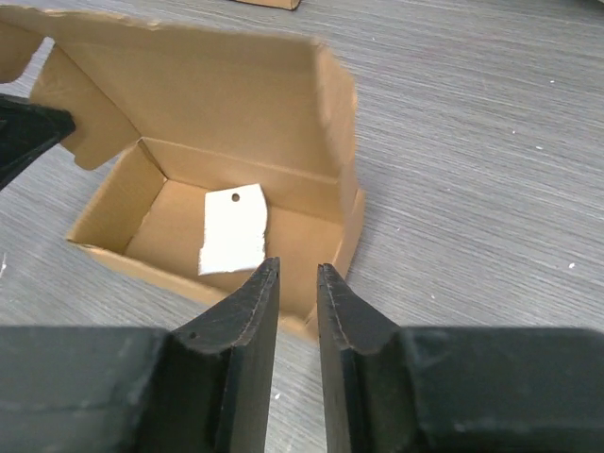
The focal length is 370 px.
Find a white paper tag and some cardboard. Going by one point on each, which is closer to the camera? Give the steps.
White paper tag: pixel (236, 221), depth ≈ 28.2 cm
Cardboard: pixel (204, 109), depth ≈ 20.9 cm
Depths: 20.9 < 28.2
Answer: cardboard
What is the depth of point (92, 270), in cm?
30.4
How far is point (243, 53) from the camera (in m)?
0.153
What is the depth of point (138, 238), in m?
0.305
